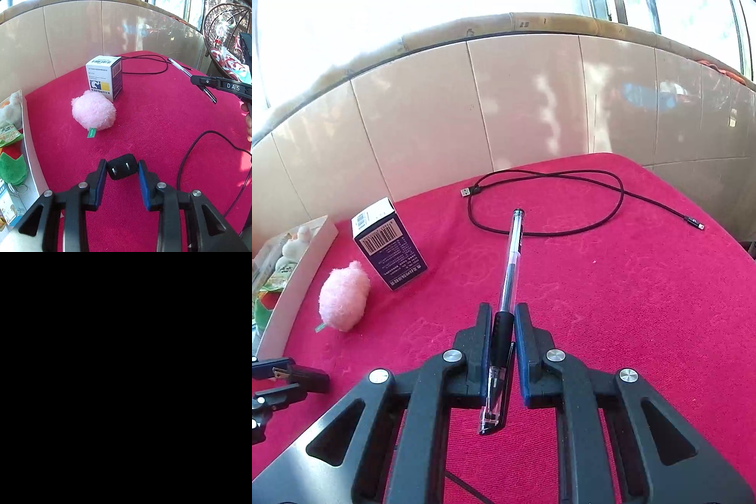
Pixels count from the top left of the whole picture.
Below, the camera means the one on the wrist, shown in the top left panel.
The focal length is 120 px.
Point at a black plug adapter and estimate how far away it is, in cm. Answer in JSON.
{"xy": [122, 168], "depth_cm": 11.1}
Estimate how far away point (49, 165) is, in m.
0.149
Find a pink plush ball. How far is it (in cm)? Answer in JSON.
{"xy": [93, 111], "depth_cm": 16.3}
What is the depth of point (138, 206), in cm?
12.4
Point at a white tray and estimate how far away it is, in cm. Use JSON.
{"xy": [28, 139], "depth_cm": 14.6}
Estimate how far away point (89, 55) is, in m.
0.344
